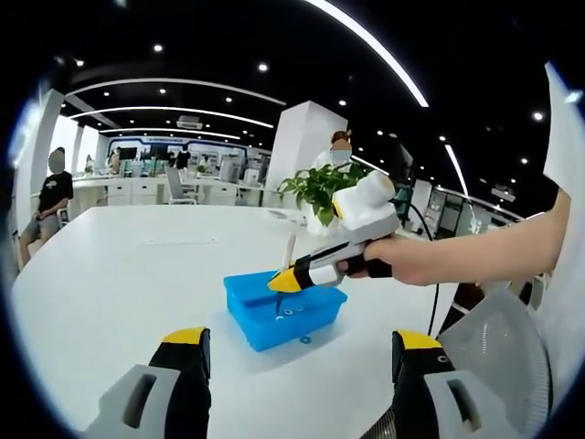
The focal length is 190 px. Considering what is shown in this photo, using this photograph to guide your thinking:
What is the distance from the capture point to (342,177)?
2.392 ft

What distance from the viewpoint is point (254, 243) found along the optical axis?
0.603m

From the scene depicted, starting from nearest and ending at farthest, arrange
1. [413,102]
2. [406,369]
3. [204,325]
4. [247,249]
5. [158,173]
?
[406,369]
[204,325]
[247,249]
[413,102]
[158,173]

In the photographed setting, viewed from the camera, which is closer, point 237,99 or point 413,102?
point 413,102

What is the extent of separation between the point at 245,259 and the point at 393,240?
37.8 centimetres

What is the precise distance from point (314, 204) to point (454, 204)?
6.094m

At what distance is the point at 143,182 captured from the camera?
1821mm

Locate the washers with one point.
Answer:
[288,312]

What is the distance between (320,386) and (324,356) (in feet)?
0.177

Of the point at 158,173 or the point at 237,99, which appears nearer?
the point at 237,99

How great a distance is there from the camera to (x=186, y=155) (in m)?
4.258

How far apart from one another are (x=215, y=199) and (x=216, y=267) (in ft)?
8.083

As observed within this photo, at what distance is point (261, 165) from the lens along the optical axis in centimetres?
492.3

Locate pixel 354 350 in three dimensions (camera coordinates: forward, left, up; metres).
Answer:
(0.252, -0.077, -0.171)

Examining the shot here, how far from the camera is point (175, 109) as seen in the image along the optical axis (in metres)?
3.143

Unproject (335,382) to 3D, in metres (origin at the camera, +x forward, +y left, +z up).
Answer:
(0.192, -0.040, -0.182)

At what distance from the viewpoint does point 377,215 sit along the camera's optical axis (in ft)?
0.667

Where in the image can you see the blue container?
(274,330)

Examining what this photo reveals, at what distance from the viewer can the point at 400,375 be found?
0.065 meters
